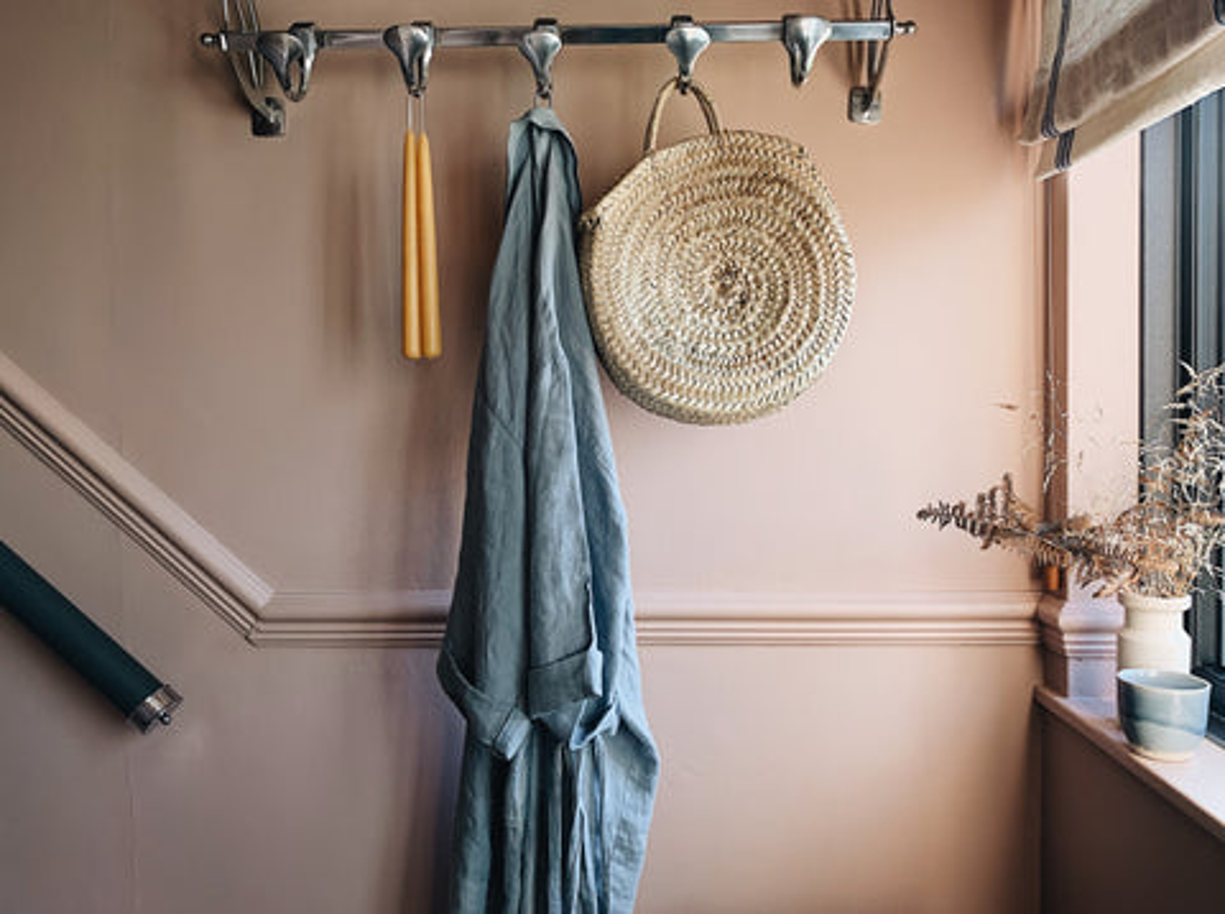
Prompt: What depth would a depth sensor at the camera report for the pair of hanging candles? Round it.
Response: Roughly 5 ft.

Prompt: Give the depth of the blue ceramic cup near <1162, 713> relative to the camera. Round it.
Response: Roughly 4 ft.

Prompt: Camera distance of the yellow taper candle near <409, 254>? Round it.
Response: Roughly 5 ft.

